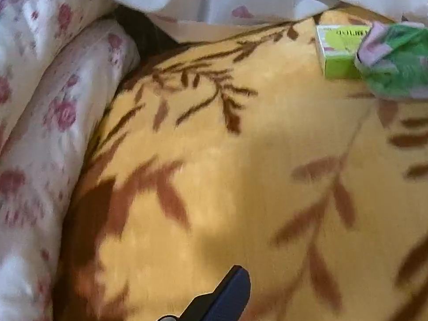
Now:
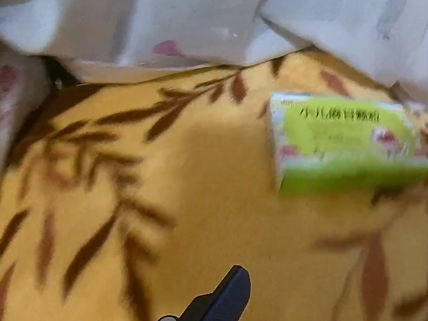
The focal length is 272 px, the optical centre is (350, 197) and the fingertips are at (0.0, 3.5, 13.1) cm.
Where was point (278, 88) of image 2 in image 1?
[320, 25]
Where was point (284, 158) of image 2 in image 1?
[326, 52]
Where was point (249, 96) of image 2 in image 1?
[300, 36]
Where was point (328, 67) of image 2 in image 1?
[352, 15]
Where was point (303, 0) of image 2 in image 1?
out of view
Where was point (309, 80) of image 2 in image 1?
[341, 23]
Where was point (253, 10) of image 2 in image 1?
out of view
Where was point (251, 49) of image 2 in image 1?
[297, 8]
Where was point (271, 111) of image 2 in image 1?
[316, 33]
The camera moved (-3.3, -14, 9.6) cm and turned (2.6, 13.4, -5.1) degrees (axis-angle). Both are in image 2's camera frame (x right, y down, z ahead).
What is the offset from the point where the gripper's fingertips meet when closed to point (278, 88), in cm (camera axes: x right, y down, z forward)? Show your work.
Same point in image 1: (320, 25)
Lens distortion: too large to triangulate
Estimated depth ≈ 27.8 cm
Right of the camera ≈ -8.0 cm
Down from the camera ≈ -12.1 cm
Offset = (right, down, depth) − fingertips = (-8.0, -12.1, 27.8) − (0.0, 3.5, 13.1) = (-8.0, -15.6, 14.7) cm
Between the fingers? no
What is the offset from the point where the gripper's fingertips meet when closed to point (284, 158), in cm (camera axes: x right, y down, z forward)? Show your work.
Same point in image 1: (326, 52)
Lens distortion: too large to triangulate
Estimated depth ≈ 19.1 cm
Right of the camera ≈ -4.8 cm
Down from the camera ≈ -2.8 cm
Offset = (right, down, depth) − fingertips = (-4.8, -2.8, 19.1) − (0.0, 3.5, 13.1) = (-4.8, -6.3, 6.0) cm
Between the fingers? no
